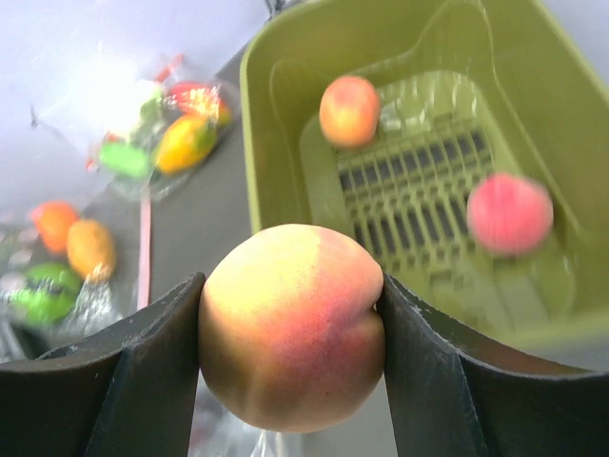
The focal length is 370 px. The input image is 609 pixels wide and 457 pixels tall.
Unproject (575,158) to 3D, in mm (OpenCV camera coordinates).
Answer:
(227, -61, 308)

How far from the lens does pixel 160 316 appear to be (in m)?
0.097

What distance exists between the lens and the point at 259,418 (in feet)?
0.368

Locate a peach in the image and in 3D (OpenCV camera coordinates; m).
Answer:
(290, 324), at (-0.004, 0.026, 0.107)

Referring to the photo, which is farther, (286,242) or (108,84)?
(108,84)

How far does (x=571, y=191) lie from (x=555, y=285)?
8.9 cm

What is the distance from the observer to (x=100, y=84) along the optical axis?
61.0 cm

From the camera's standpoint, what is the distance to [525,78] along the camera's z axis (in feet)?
1.174

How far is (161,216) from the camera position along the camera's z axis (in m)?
0.559

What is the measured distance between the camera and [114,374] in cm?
6.6

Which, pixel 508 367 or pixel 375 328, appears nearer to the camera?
pixel 508 367

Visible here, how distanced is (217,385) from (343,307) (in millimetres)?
46

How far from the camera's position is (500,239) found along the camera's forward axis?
334 millimetres

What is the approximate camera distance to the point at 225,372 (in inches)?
4.38

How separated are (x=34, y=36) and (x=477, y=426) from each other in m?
0.687

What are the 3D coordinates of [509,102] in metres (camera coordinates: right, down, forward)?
(0.220, -0.139, 0.396)

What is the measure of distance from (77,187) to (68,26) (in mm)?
265

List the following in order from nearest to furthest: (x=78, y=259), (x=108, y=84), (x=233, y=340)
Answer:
1. (x=233, y=340)
2. (x=78, y=259)
3. (x=108, y=84)
